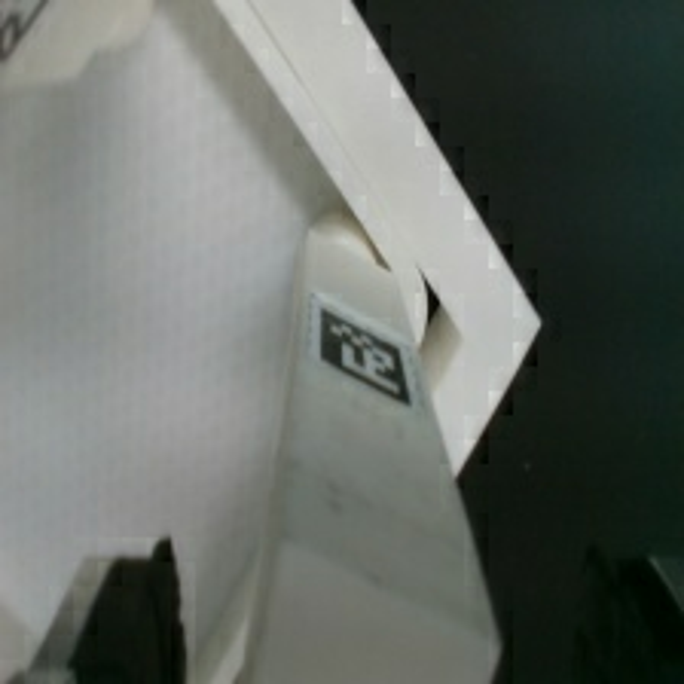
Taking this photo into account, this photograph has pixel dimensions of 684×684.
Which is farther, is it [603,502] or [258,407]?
[603,502]

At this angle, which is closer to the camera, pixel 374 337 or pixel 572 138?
pixel 374 337

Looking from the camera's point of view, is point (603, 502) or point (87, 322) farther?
point (603, 502)

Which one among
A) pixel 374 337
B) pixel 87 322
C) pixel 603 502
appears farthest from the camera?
pixel 603 502

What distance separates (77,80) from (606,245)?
20.3 centimetres

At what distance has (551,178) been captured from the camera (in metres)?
0.190

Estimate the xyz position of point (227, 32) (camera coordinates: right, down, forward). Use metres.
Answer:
(-0.042, -0.061, 0.171)

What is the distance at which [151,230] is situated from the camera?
0.181 meters

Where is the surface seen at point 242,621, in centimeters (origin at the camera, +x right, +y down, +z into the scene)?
(-4.0, 6.2, 18.6)

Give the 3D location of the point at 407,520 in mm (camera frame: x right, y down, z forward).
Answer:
(9, 16, 73)

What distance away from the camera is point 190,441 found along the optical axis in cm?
19.7

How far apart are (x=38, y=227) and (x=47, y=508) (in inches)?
2.59

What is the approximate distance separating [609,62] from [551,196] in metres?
0.034

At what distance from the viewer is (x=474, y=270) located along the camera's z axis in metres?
0.165

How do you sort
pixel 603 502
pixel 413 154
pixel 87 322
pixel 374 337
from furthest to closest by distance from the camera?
pixel 603 502
pixel 87 322
pixel 413 154
pixel 374 337

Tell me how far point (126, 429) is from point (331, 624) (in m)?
0.158

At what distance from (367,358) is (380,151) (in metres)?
0.060

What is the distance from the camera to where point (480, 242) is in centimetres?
16.3

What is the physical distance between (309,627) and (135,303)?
0.487 ft

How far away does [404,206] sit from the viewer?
160 millimetres

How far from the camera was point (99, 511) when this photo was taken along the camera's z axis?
20.0 centimetres

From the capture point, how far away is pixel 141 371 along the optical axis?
0.625 ft

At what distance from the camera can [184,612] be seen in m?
0.211
